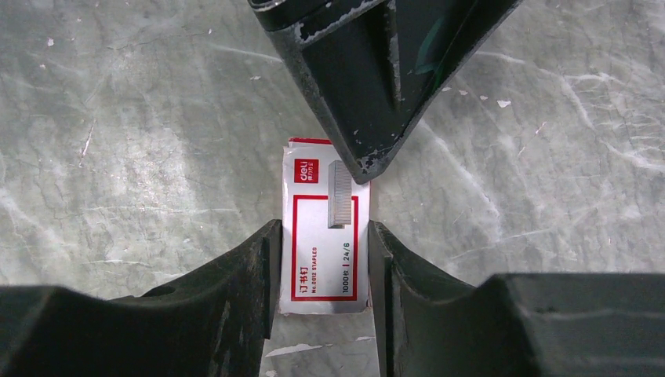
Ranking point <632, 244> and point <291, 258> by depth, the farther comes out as point <632, 244>.
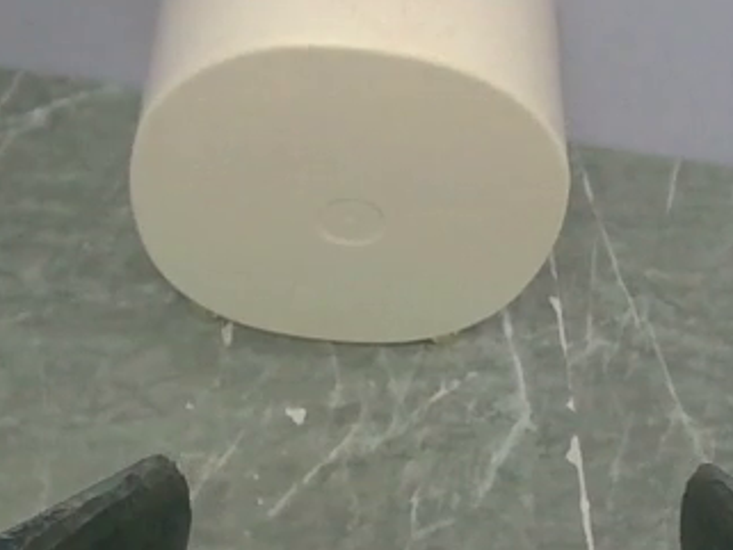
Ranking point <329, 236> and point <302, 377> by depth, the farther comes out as point <302, 377>.
